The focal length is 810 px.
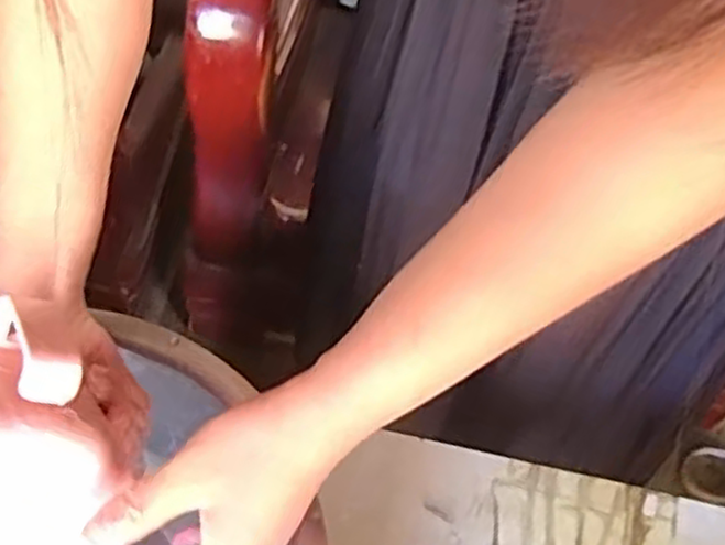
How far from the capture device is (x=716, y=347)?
69.8 centimetres

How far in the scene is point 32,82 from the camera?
390mm

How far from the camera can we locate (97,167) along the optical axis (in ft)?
1.40

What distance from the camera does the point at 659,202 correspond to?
1.071 ft

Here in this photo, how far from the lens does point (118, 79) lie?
0.42 metres

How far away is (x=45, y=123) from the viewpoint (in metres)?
0.40

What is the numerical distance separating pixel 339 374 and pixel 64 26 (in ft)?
0.70

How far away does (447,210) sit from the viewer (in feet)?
2.17

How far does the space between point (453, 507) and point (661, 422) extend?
0.27 metres

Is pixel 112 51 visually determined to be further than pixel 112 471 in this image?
Yes

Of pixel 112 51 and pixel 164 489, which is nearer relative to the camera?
pixel 164 489

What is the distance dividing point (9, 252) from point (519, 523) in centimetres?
37.8

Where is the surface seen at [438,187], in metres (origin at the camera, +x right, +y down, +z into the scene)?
(0.053, -0.061, 0.649)

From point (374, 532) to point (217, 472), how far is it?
231mm

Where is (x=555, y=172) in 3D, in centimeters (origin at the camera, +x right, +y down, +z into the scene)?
(7.1, -3.6, 33.7)

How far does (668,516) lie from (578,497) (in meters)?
0.06

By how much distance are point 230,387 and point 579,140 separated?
25.1cm

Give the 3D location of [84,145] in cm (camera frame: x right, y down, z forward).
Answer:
(-14.4, -6.6, 41.5)

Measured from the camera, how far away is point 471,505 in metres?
0.57

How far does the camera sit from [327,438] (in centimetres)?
33.9
